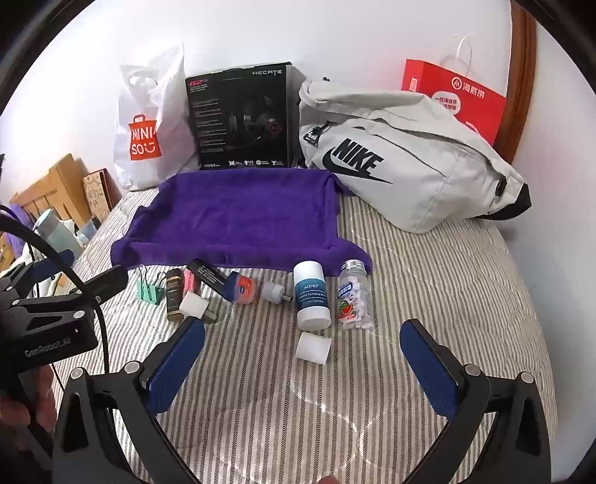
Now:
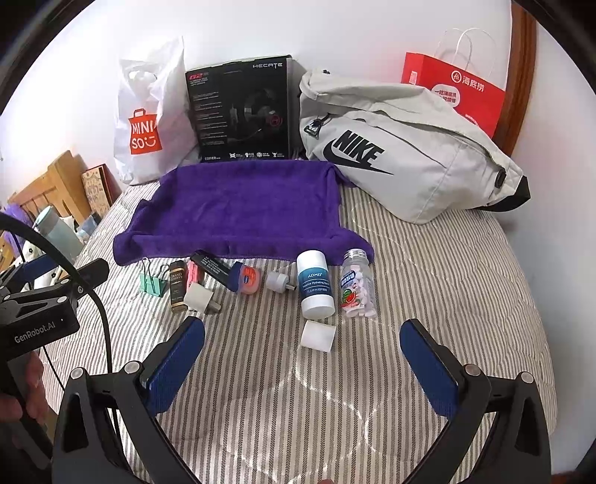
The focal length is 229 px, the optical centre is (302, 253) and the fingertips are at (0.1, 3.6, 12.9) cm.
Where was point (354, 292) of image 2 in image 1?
[351, 304]
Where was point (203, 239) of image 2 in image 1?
[200, 248]
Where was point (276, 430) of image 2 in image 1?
[270, 441]
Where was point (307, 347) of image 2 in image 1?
[302, 359]
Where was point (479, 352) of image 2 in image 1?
[478, 363]
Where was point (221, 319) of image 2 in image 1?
[216, 329]
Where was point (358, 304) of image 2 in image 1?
[355, 316]
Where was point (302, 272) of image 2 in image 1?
[298, 283]
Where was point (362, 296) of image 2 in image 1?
[359, 307]
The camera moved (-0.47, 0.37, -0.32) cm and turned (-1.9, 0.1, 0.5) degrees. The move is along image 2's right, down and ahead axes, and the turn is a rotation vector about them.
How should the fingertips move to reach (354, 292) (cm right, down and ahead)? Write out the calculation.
Match in image 1: (351, 304)
Lens distortion: small
Corrected for the turn = (351, 304) rotated by (1.9, -0.1, -0.5) degrees = (351, 296)
Parallax in y = 296 - 292 = 4 px, too small to triangulate
Depth ≈ 23.9 cm
Right of the camera ≈ 5.6 cm
Down from the camera ≈ 4.2 cm
Offset = (right, down, depth) - fingertips = (5.6, 4.2, 23.9) - (0.1, 3.6, 12.9) = (5.5, 0.6, 11.0) cm
Would closing now pinch that exact spot? no
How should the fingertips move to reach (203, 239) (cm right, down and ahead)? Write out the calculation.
Match in image 1: (200, 248)
Lens distortion: small
Corrected for the turn = (200, 248) rotated by (1.9, -0.1, -0.5) degrees = (199, 241)
Parallax in x = 199 - 203 = -4 px, too small to triangulate
Depth ≈ 28.3 cm
Right of the camera ≈ -13.1 cm
Down from the camera ≈ -1.8 cm
Offset = (right, down, depth) - fingertips = (-13.1, -1.8, 28.3) - (0.1, 3.6, 12.9) = (-13.2, -5.4, 15.4) cm
Would closing now pinch that exact spot? no
